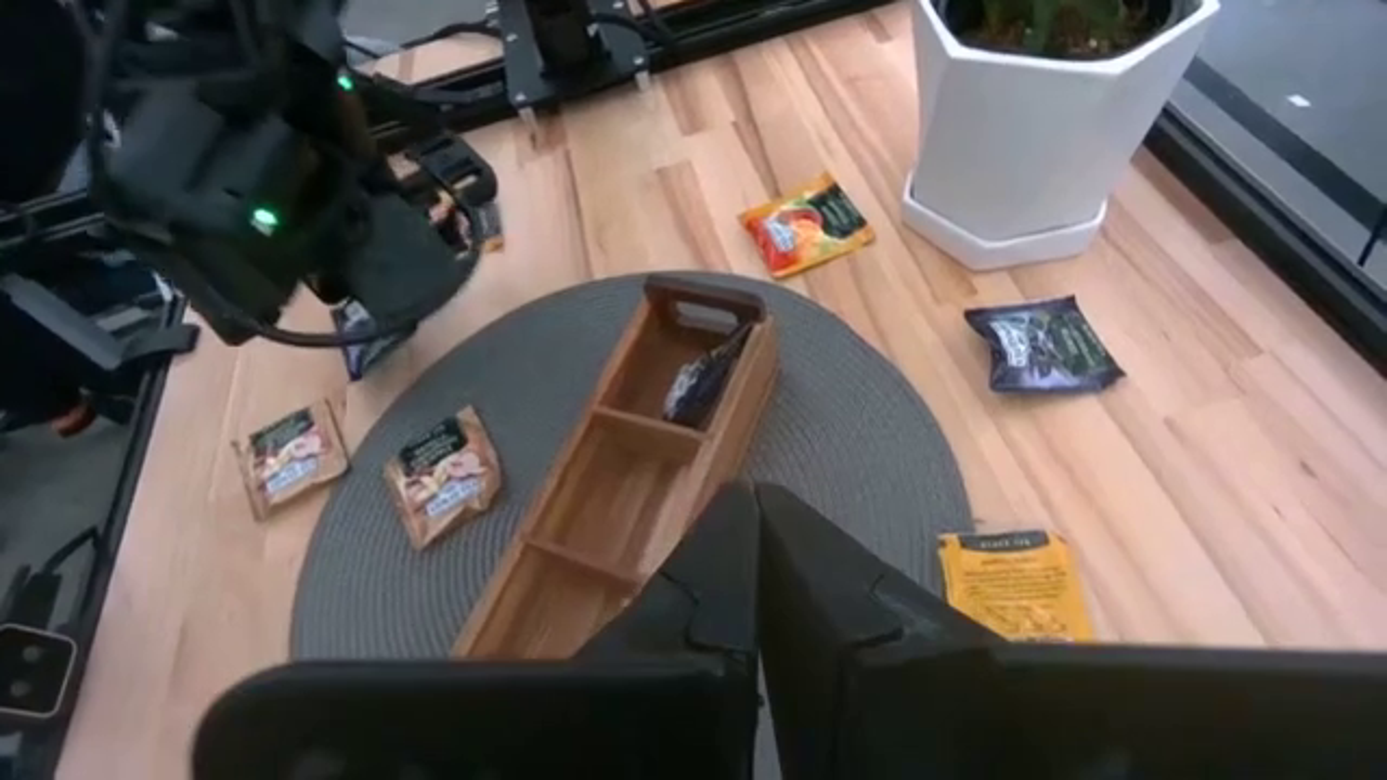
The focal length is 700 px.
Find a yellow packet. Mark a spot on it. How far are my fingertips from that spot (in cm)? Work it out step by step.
Where the fingertips would meet: pixel (756, 513), depth: about 10.9 cm
Yellow packet: pixel (1013, 588), depth: about 32.0 cm
Ahead = object depth - fingertip depth = 32.0 - 10.9 = 21.1 cm
Right of the fingertips: about 13.9 cm
Down from the fingertips: about 7.1 cm
Distance = sqrt(ahead^2 + right^2 + down^2) = sqrt(21.1^2 + 13.9^2 + 7.1^2) = 26.2 cm
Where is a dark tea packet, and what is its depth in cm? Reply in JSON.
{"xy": [701, 378], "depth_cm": 36.8}
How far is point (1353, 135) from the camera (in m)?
1.526
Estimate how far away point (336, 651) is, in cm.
37.6
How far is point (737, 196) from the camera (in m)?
0.519
